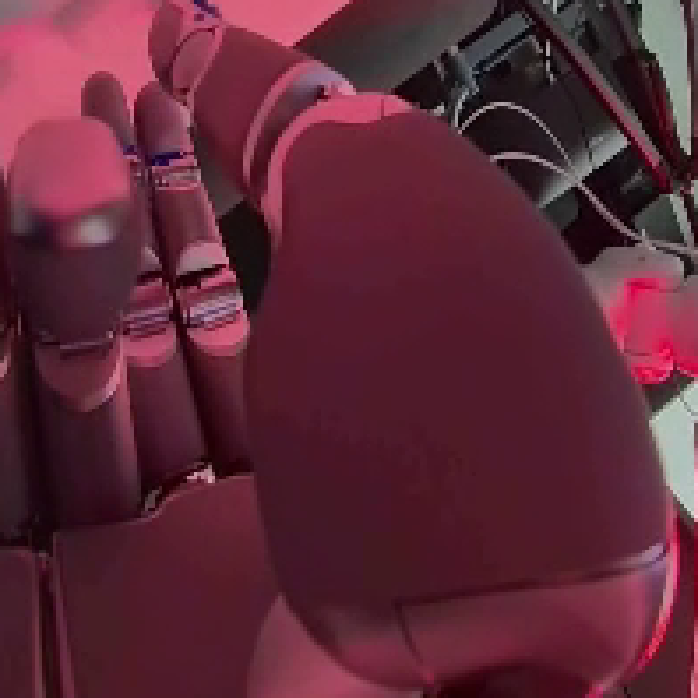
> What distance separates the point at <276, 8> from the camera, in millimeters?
198
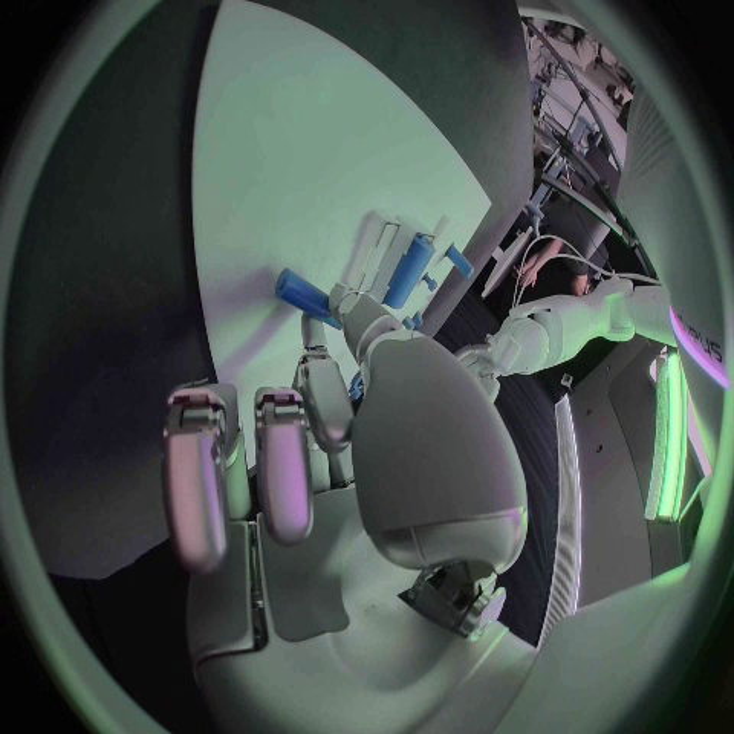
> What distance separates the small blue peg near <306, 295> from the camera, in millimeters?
118
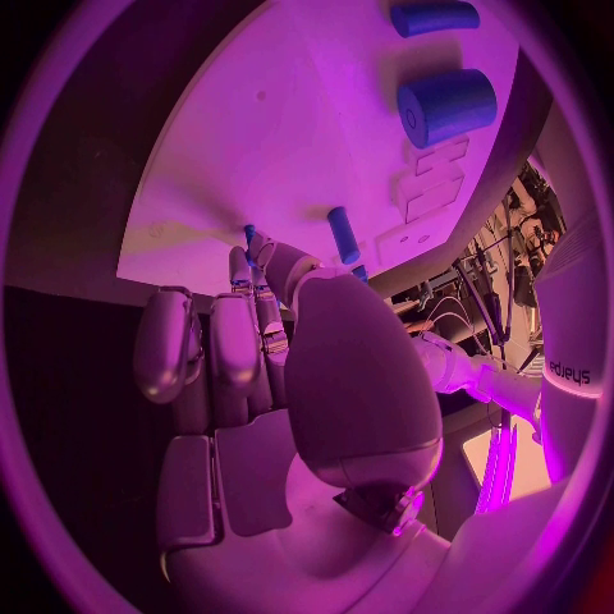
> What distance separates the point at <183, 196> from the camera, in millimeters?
90
